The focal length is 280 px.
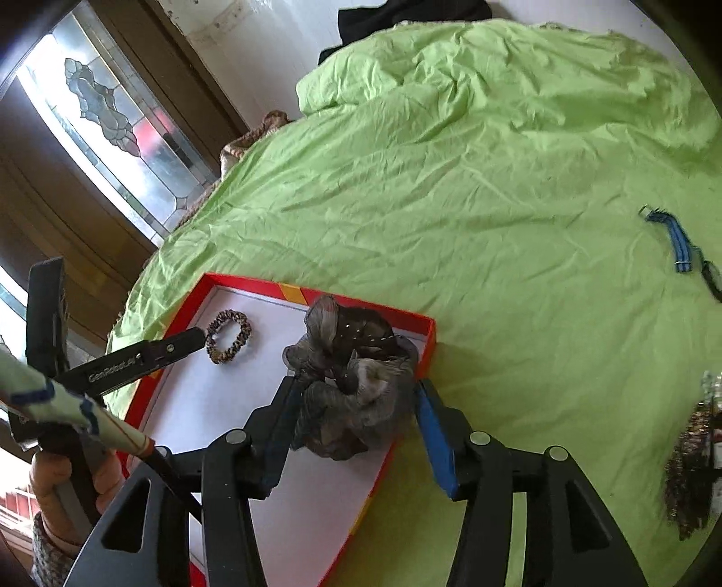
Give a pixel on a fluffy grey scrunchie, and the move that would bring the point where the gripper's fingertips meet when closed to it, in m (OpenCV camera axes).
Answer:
[356, 375], offset (-0.001, -0.009, -0.013)

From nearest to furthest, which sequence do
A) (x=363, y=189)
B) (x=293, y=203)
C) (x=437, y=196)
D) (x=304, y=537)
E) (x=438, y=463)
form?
(x=438, y=463), (x=304, y=537), (x=437, y=196), (x=363, y=189), (x=293, y=203)

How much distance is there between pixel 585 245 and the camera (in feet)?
0.563

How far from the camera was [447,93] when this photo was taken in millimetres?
302

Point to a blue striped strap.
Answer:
(677, 244)

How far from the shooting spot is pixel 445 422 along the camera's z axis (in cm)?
8.5

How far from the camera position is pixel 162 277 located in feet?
1.223

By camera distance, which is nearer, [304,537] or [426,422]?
[426,422]

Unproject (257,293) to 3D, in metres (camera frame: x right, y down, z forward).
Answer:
(-0.098, -0.018, 0.263)

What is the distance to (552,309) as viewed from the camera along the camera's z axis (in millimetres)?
162

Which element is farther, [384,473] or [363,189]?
[363,189]

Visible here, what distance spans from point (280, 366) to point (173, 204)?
932 mm

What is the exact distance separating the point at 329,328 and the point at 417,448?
0.094 meters

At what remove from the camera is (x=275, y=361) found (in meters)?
0.218

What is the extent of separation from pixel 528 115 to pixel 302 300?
1.286ft

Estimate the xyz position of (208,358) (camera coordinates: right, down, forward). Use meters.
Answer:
(-0.147, 0.047, 0.246)

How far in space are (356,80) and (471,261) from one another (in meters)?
0.436

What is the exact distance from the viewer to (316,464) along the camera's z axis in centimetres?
16.3

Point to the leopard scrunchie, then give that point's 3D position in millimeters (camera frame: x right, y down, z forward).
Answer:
(227, 337), at (-125, 25, 248)

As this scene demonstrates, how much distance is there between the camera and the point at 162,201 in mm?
748
